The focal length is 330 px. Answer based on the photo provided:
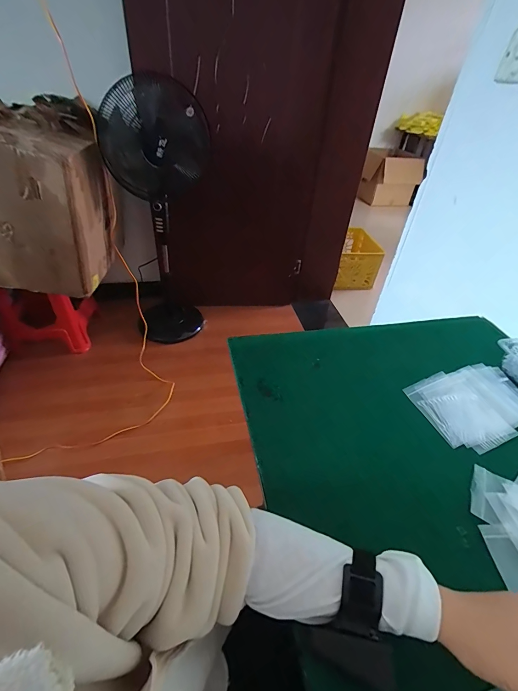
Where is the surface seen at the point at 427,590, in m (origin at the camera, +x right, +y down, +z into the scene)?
(0.151, 0.219, 0.291)

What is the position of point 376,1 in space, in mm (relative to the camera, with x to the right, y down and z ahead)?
(461, -1346, 1272)

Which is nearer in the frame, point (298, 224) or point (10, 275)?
point (10, 275)

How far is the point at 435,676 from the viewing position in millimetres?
345

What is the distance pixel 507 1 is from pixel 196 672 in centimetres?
118.4

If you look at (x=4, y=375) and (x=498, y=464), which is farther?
(x=4, y=375)

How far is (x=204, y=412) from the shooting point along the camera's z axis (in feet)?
4.635

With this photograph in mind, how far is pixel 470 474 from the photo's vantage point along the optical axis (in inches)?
17.79

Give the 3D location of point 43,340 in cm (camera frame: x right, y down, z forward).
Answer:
(-101.1, -2.3, 152.9)

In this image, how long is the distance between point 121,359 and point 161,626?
145.7 centimetres

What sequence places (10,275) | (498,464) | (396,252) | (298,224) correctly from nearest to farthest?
(498,464) < (396,252) < (10,275) < (298,224)

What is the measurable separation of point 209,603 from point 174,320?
1.601 metres

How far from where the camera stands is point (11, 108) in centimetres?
111.1

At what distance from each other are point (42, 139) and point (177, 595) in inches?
52.09

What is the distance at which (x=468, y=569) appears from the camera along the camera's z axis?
373 millimetres

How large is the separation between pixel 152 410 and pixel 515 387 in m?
1.232

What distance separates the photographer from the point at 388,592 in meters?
0.293

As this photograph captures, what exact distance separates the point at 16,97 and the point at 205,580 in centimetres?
140.6

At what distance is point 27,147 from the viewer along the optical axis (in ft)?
3.300

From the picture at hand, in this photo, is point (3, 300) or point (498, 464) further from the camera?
point (3, 300)

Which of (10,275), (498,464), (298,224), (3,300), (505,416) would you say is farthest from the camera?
(298,224)

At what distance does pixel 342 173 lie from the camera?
5.773ft

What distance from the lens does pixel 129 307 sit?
63.05 inches
